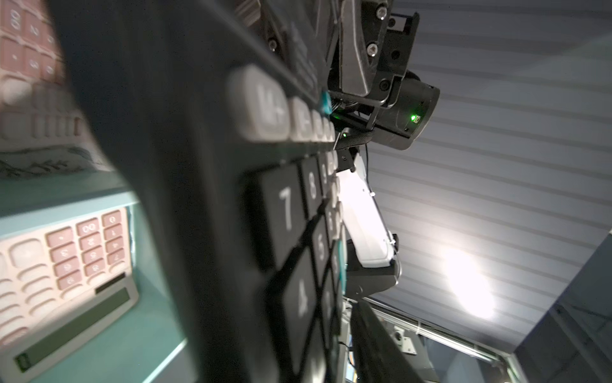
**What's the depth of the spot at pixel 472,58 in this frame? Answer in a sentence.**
The distance between the lens and the spot at pixel 472,58 is 52.8 cm.

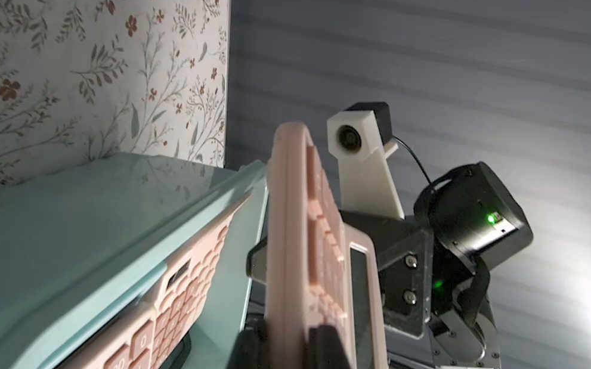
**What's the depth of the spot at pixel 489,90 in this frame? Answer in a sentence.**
The distance between the lens and the spot at pixel 489,90 is 57.0 cm.

